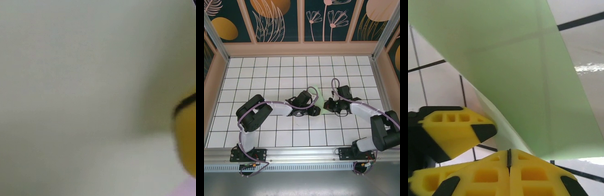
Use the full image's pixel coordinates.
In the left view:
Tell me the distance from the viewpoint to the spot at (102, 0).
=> That's 14.4 cm.
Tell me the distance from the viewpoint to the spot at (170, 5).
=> That's 17.3 cm.
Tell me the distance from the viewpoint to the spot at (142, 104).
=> That's 14.9 cm.
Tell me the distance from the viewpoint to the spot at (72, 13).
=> That's 13.2 cm.
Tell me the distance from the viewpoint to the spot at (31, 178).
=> That's 10.9 cm.
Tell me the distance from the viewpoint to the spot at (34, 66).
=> That's 11.7 cm.
